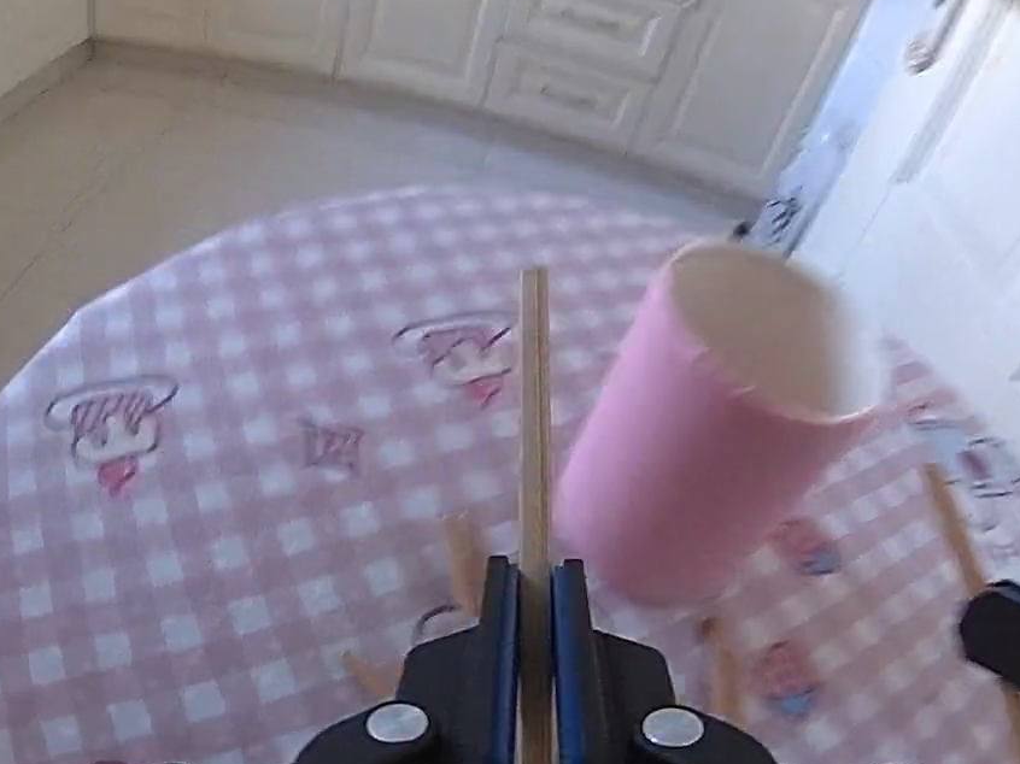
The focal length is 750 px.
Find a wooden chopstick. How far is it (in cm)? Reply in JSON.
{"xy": [936, 482], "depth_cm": 35.0}
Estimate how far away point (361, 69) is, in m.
1.775
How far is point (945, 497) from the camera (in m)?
0.344
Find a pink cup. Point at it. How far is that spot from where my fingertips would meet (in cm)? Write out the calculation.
Where the fingertips would meet: at (536, 589), depth ≈ 13.1 cm
Pink cup: at (708, 454), depth ≈ 20.9 cm
Forward = object depth - fingertip depth = 20.9 - 13.1 = 7.8 cm
Right of the fingertips ≈ 4.9 cm
Down from the fingertips ≈ -1.8 cm
Total distance = √(forward² + right² + down²) = √(7.8² + 4.9² + (-1.8)²) = 9.4 cm
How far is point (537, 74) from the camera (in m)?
1.739
